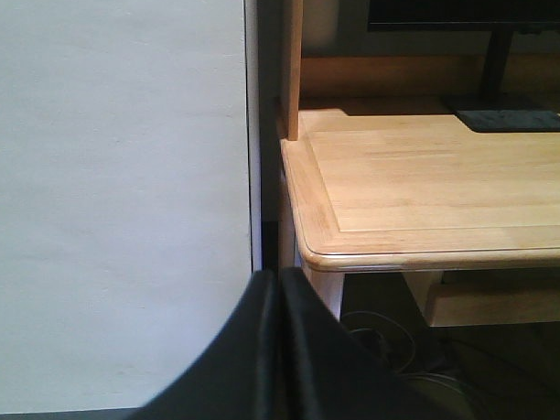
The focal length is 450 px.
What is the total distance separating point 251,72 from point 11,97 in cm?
35.0

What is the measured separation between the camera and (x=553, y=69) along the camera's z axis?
0.92 metres

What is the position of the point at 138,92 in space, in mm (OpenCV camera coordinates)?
(-209, -173, 661)

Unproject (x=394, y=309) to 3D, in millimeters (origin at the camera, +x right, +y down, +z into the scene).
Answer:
(356, 308, 1433)

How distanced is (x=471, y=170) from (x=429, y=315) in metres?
0.22

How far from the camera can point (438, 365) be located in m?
1.30

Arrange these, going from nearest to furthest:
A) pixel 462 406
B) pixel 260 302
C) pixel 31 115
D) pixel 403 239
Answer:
pixel 260 302, pixel 403 239, pixel 31 115, pixel 462 406

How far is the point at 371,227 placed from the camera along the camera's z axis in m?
0.51

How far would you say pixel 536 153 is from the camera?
686 millimetres

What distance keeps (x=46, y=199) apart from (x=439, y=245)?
2.009 feet

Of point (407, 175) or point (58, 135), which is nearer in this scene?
point (407, 175)

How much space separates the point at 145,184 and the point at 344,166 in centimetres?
32.9

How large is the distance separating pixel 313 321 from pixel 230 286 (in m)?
0.79

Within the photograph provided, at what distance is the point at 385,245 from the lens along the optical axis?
48.3cm

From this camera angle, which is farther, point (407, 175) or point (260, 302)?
point (407, 175)

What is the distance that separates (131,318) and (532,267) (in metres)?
0.69

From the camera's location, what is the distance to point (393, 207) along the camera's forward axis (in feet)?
1.81

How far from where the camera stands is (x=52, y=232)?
30.58 inches

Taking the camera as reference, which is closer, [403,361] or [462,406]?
[462,406]

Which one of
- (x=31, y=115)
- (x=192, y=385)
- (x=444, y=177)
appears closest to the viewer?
(x=192, y=385)

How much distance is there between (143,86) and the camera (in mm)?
656

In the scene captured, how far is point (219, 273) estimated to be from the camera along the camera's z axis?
2.770 ft

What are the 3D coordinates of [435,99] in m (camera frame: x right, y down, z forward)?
(0.309, -0.221, 0.901)
